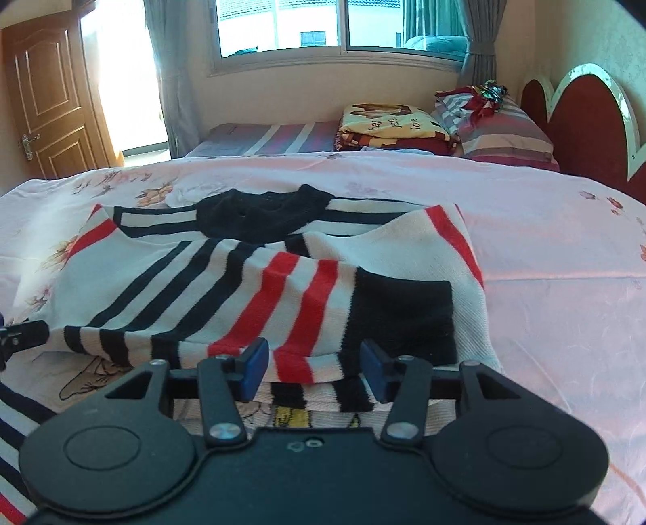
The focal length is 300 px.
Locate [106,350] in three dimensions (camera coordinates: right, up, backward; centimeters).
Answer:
(-14.4, -5.1, -16.4)

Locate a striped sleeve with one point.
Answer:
[306, 306]

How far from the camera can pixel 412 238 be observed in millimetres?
260

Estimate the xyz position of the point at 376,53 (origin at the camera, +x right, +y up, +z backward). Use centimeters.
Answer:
(35.2, 131.6, -140.1)

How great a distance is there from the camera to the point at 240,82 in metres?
1.557

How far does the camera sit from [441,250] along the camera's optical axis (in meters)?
0.240

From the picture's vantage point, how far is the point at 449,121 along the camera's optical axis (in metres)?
1.173

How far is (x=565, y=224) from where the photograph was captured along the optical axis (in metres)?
0.296

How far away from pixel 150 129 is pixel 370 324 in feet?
9.830

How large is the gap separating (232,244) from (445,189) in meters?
0.279

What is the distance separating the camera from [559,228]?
0.291 meters

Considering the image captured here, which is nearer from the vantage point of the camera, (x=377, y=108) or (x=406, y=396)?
(x=406, y=396)

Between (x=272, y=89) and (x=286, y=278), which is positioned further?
(x=272, y=89)

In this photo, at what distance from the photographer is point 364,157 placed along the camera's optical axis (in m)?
0.435

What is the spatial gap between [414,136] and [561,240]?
989 millimetres

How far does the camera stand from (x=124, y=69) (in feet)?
5.779

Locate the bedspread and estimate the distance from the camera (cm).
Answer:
(565,282), 22.5 cm

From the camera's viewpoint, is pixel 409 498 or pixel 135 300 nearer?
pixel 409 498

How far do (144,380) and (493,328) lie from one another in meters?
0.223
